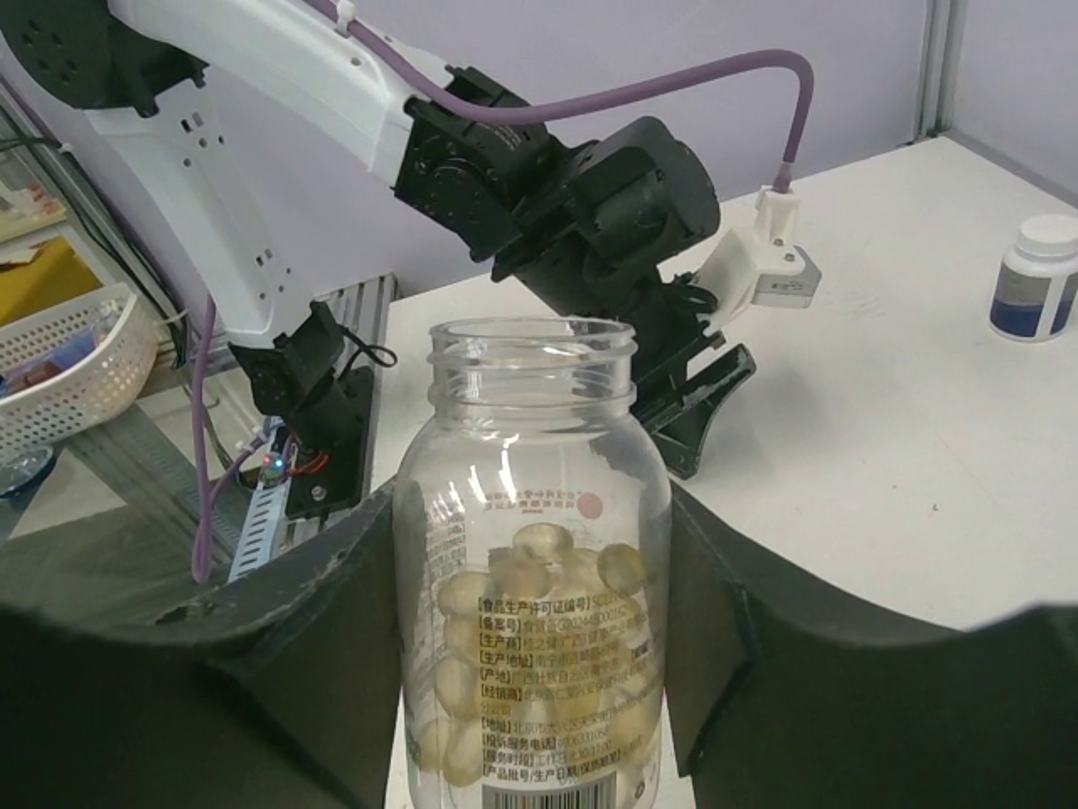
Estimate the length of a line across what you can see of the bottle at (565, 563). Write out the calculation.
Physical size ≈ 4.7 cm
Edge pixels: (396, 563), (667, 563)
Apparent size = 667 - 396 = 271 px
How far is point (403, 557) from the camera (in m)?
0.112
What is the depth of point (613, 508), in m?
0.104
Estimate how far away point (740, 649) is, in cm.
7.9
